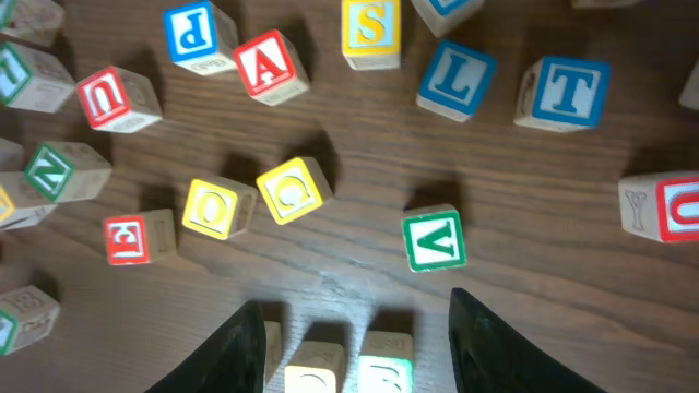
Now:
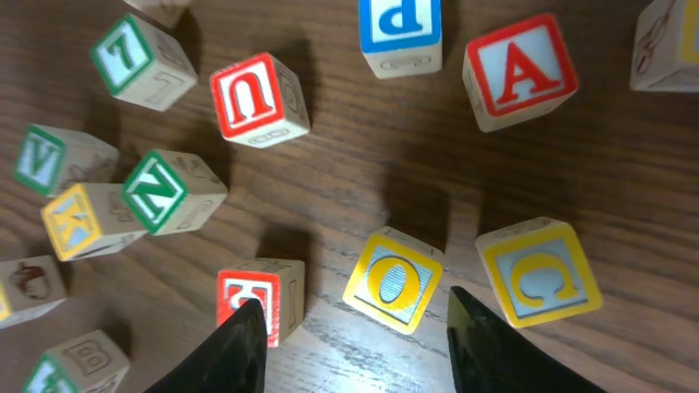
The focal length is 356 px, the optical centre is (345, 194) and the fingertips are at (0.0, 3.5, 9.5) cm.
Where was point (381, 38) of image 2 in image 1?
[183, 51]
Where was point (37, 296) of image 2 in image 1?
out of view
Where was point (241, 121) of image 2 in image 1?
[102, 115]
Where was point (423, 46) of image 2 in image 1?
[209, 54]
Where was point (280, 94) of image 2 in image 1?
[125, 94]
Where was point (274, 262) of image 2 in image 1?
[148, 211]
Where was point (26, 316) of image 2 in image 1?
out of view
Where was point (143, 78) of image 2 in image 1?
[28, 89]
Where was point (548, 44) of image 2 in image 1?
[277, 49]
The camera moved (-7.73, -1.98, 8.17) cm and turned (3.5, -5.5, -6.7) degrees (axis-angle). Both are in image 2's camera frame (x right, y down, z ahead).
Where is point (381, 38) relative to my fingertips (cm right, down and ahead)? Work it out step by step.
Match in image 1: (183, 51)
Lens distortion: small
Corrected for the turn = (183, 51) rotated by (-3.5, 5.5, 6.7) degrees = (241, 65)
Disparity in x = 241 − 381 = -140 px
Pixels from centre = 241 − 345 = -104 px
Depth = (focal length × move right − pixels from centre × move ahead) ÷ disparity = (356 × (-7.73) − (-104) × 8.17) ÷ (-140) = (-2751.88 − (-849.68)) ÷ (-140) = -1902.2 ÷ (-140) = 13.6 cm
Right of the camera = (x − centre x) × depth ÷ focal length = (381 − 345) × 13.6 ÷ 356 = 1.4 cm
Down from the camera = (y − centre y) × depth ÷ focal length = (38 − 194) × 13.6 ÷ 356 = -6.0 cm
Offset = (right, down, depth) − fingertips = (1.4, -6.0, 13.6) − (0.0, 3.5, 9.5) = (1.4, -9.5, 4.1) cm
Between the fingers? no
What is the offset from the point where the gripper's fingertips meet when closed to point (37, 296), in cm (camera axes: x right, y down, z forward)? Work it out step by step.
Match in image 1: out of view, so can't triangulate
Depth ≈ 20.0 cm
Right of the camera ≈ -17.6 cm
Down from the camera ≈ 5.8 cm
Offset = (right, down, depth) − fingertips = (-17.6, 5.8, 20.0) − (0.0, 3.5, 9.5) = (-17.6, 2.3, 10.5) cm
Between the fingers? no
